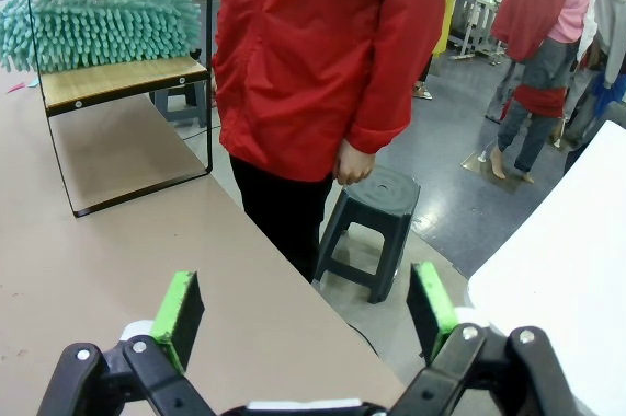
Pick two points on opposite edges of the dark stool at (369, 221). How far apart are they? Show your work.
Real span ≈ 42.5 cm
Edge pixels: (350, 280), (387, 169)
Apparent span = √((387 - 350)² + (280 - 169)²) = 117 px
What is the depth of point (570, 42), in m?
1.67
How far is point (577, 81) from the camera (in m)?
2.40
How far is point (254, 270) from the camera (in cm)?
43.7
